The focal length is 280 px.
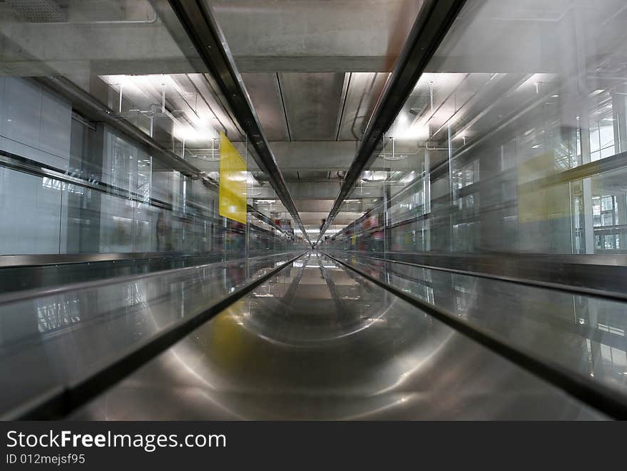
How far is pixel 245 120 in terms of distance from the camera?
15.9 ft

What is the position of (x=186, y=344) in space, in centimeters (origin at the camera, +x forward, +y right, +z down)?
(79, -36, 31)

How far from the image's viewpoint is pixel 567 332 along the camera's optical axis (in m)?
0.83

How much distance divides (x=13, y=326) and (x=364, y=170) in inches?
302

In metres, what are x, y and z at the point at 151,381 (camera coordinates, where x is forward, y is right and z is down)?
(0.57, -0.33, 0.30)

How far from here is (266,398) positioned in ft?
1.74

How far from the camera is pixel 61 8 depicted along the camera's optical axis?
113 inches

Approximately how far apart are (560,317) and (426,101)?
486 centimetres

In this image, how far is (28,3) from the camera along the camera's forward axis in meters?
2.59

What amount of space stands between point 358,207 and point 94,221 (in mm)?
10517

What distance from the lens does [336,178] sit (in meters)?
13.6

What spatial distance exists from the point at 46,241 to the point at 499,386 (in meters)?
5.56

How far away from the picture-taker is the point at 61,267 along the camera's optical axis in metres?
2.10

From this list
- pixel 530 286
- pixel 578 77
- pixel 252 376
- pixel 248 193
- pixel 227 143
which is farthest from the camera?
pixel 248 193

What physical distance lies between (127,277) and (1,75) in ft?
10.1

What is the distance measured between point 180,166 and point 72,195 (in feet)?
6.63

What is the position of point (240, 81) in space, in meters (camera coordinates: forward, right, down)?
(3.74, -0.99, -2.08)

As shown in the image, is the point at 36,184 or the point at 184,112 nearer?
the point at 36,184

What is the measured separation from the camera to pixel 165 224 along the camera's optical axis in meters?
5.69

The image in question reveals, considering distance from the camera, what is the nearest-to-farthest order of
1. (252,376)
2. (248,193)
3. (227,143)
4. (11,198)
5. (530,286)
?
1. (252,376)
2. (530,286)
3. (11,198)
4. (227,143)
5. (248,193)

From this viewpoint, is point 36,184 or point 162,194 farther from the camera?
point 162,194

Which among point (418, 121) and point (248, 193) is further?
point (248, 193)
